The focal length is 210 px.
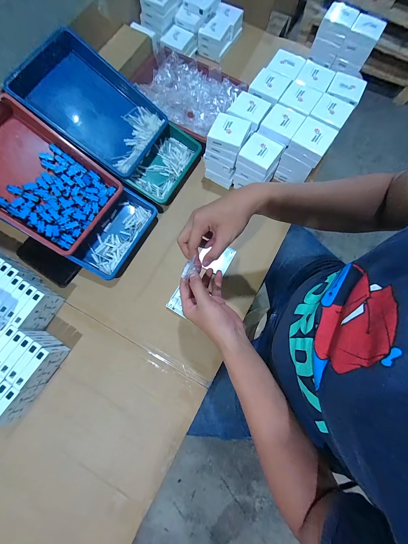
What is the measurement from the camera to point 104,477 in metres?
0.460

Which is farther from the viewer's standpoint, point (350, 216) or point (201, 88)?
point (201, 88)

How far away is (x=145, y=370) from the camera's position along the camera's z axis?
51.1 cm

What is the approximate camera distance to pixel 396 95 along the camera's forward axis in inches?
69.44

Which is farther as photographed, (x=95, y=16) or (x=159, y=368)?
(x=95, y=16)

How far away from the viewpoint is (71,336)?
1.702 ft

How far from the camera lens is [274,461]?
0.306m

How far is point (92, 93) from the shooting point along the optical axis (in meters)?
0.574

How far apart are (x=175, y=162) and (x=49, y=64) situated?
1.205 feet

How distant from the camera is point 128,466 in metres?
0.468

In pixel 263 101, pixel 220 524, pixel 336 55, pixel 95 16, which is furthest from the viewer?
pixel 220 524

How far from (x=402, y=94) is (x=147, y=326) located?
258.8 cm

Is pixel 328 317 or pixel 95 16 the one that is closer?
pixel 328 317

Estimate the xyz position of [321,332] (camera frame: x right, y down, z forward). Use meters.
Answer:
(0.153, 0.080, 0.281)

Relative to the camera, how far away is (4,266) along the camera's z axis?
18.62 inches

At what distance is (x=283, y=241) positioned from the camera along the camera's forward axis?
61.0 cm

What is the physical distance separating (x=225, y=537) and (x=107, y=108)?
6.025 ft

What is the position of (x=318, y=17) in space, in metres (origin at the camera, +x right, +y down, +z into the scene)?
(0.786, -1.760, 1.541)

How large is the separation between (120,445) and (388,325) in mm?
577

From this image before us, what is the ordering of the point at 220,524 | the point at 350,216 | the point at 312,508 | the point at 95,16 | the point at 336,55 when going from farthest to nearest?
the point at 220,524 > the point at 336,55 > the point at 95,16 > the point at 350,216 > the point at 312,508

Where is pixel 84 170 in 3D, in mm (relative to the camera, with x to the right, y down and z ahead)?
(-308, -260, 547)

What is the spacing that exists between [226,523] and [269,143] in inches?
64.46

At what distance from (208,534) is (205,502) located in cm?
12.3
